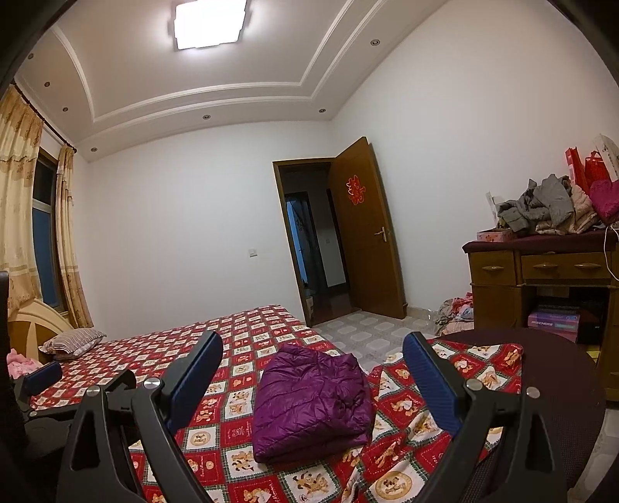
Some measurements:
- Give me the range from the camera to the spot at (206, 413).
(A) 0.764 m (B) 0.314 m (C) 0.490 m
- (C) 0.490 m
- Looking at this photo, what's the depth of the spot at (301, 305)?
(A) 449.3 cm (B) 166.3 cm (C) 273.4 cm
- (C) 273.4 cm
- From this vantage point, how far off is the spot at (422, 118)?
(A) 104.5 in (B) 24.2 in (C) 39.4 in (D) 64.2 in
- (D) 64.2 in
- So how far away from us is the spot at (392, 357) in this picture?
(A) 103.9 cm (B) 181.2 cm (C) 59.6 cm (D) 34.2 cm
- (C) 59.6 cm
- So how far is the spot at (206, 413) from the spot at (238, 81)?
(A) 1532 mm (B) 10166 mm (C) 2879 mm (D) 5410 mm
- (C) 2879 mm
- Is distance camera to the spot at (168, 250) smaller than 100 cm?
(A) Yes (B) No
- (B) No
